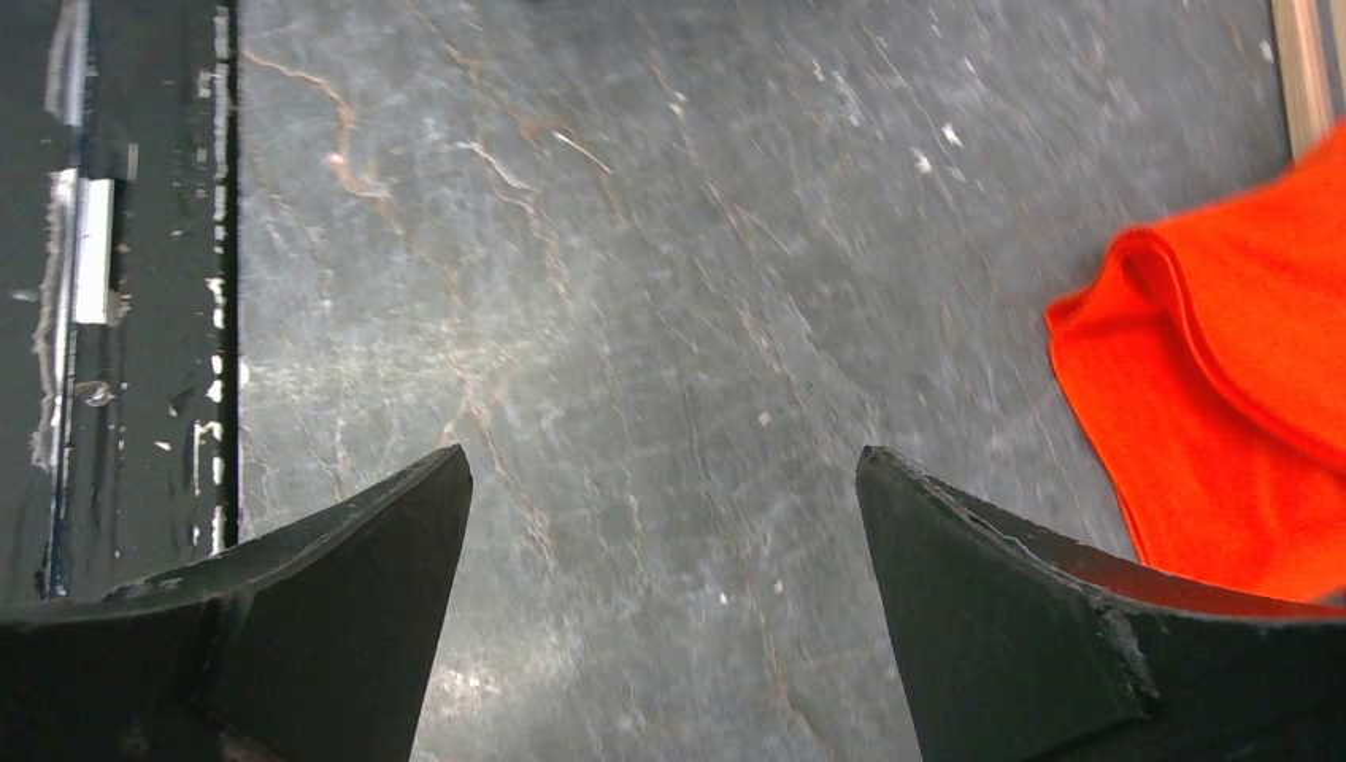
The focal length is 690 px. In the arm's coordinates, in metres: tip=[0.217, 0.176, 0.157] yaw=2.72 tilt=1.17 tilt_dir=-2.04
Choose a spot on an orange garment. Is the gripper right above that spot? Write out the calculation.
Orange garment: at (1199, 340)
Where the gripper would land: (626, 517)
Error right in the picture ≈ 0.249 m
Error up in the picture ≈ 0.076 m
Picture right, in the arm's axes = (cos(yaw), sin(yaw)) = (cos(2.72), sin(2.72)) = (-0.912, 0.409)
Picture up, in the arm's axes = (-sin(yaw), cos(yaw)) = (-0.409, -0.912)
Move = error right × picture right + error up × picture up = 0.249 × (-0.912, 0.409) + 0.076 × (-0.409, -0.912) = (-0.258, 0.033) m
Target = tip + move = (0.217, 0.176) + (-0.258, 0.033) = (-0.041, 0.209) m
Distance to move = √((-0.258)² + 0.033²) = 0.260 m
Lined up (within 0.02 m)? 0.260 ≥ 0.02, so no
